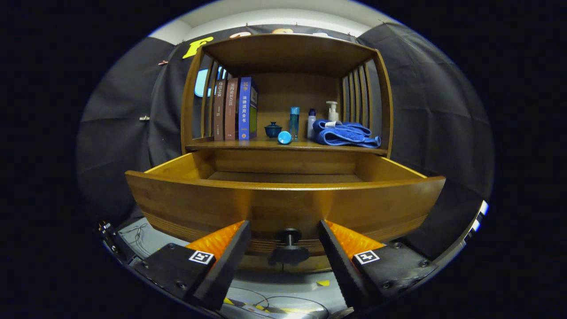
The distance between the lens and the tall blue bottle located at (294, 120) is 53.8 cm.
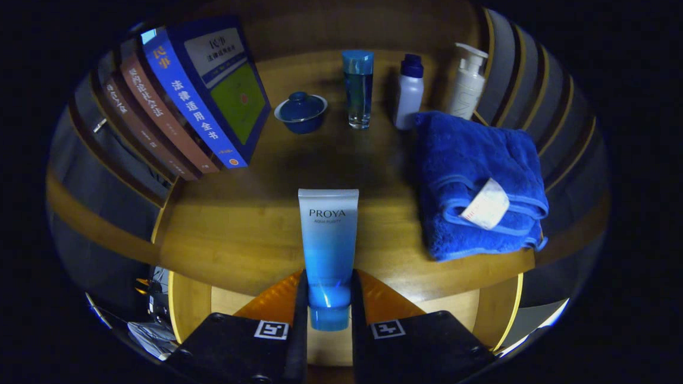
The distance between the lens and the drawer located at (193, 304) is 19.8 cm.
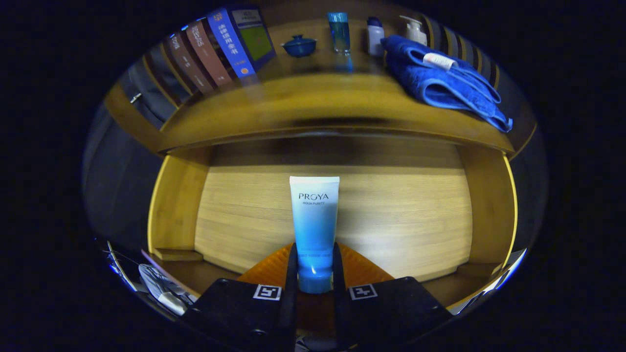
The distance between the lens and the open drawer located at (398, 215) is 19.5 cm.
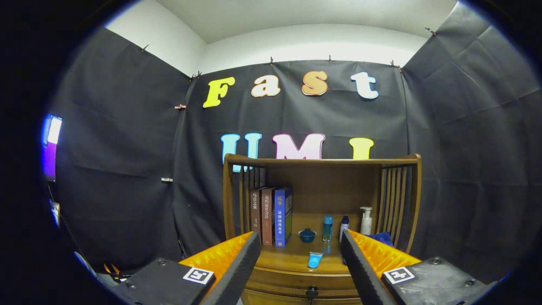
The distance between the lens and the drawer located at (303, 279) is 37.7 cm.
